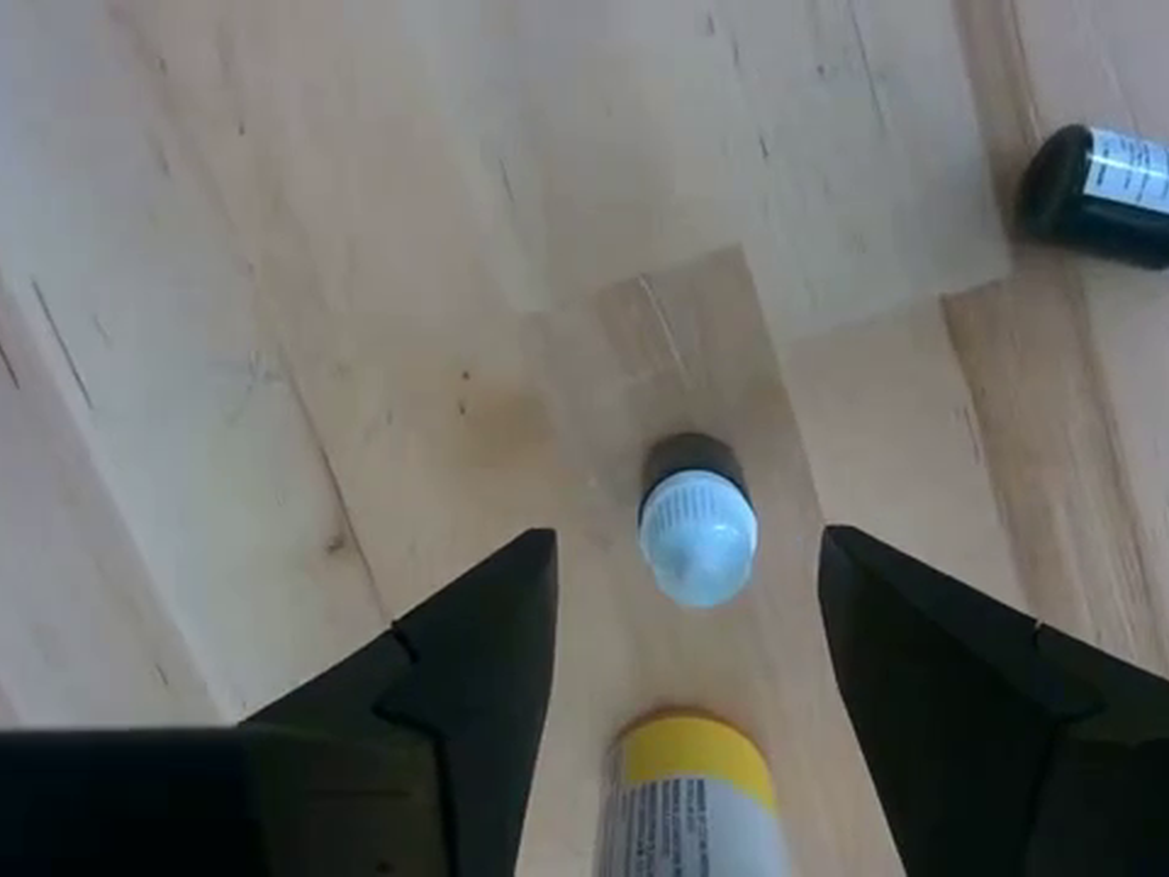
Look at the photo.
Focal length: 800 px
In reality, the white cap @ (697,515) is 17 millimetres wide.
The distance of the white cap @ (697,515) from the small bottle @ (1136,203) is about 81 millimetres.
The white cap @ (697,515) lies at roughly 115 millimetres from the camera.
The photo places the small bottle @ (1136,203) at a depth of 117 millimetres.
